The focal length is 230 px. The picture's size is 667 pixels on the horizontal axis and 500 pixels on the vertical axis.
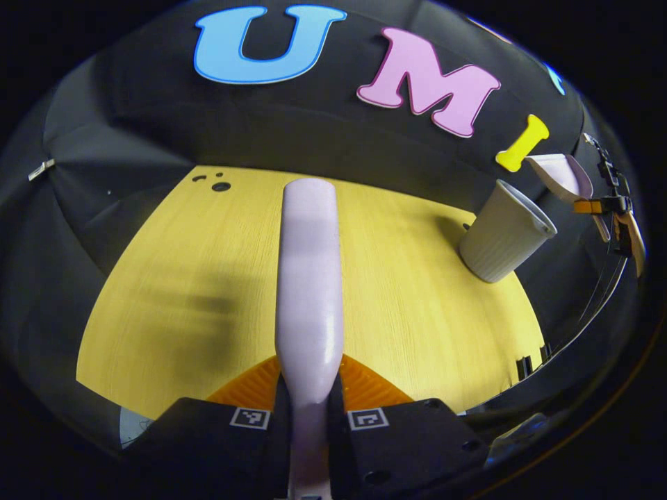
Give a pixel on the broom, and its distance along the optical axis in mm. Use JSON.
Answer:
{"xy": [308, 292], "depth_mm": 110}

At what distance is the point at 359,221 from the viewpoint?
54.9 cm

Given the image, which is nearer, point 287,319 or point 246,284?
point 287,319

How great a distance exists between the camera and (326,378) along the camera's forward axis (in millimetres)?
93

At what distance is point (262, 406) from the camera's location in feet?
0.231

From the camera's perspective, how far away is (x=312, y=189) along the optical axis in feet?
0.455

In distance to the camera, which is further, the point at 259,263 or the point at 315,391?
the point at 259,263

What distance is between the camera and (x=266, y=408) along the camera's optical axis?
0.069 meters

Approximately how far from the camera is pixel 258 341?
0.278 metres

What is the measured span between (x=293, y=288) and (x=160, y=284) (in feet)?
1.063

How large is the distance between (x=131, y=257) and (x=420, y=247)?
65.2cm

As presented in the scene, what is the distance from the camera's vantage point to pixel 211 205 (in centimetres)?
46.0

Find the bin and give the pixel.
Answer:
(505,232)

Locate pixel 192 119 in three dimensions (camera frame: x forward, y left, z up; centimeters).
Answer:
(41.1, 36.3, 40.9)

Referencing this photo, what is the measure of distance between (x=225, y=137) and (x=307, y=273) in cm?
59.6

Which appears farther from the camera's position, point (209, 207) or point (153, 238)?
point (209, 207)

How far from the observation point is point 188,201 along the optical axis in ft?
1.498

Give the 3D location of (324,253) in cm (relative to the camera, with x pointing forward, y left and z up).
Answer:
(12.2, 0.5, -0.2)

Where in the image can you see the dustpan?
[561,173]

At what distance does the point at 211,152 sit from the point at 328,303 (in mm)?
648
